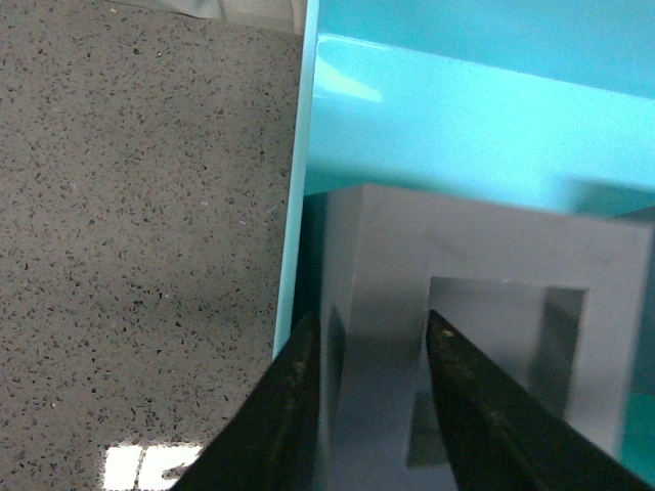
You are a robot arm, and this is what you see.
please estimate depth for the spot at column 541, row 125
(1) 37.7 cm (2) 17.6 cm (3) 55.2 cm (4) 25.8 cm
(4) 25.8 cm
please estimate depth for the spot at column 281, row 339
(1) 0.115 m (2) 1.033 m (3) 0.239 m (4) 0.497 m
(1) 0.115 m
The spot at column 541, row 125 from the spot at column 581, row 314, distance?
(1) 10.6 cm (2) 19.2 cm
(2) 19.2 cm
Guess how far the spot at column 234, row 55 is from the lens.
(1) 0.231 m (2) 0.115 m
(1) 0.231 m
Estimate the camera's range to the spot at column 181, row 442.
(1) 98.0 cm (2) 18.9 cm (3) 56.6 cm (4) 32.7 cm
(2) 18.9 cm
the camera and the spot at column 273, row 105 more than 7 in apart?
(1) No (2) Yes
(2) Yes
